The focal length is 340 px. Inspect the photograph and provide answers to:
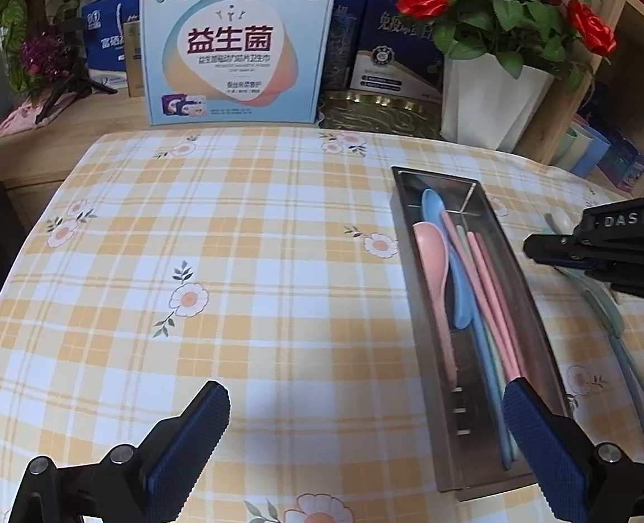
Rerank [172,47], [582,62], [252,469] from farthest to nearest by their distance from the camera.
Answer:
[172,47] > [582,62] > [252,469]

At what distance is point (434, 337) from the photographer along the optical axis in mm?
200

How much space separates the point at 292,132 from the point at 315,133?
31 mm

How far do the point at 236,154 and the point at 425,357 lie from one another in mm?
308

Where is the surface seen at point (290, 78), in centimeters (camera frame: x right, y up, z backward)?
(-5.3, 27.0, -45.7)

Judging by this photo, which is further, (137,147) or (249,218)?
(137,147)

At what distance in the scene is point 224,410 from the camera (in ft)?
0.337

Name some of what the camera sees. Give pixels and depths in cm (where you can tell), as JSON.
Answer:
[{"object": "pink spoon", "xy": [431, 253]}, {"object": "white-and-blue box", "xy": [238, 52], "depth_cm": 41.7}, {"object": "long steel tray", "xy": [520, 293], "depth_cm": 23.5}, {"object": "blue spoon", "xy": [431, 209], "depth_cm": 31.8}]

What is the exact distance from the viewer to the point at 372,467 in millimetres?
178

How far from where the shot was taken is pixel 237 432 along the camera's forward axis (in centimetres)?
18.7

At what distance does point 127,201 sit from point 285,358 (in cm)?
24.0

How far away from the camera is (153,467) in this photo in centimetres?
6.4

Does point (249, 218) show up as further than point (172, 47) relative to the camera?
No

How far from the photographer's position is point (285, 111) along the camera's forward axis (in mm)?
497

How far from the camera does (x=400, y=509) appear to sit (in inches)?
6.30

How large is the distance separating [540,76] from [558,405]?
409mm

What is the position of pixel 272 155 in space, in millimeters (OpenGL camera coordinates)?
(-60, 125, -389)

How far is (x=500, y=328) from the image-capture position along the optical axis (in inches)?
9.68
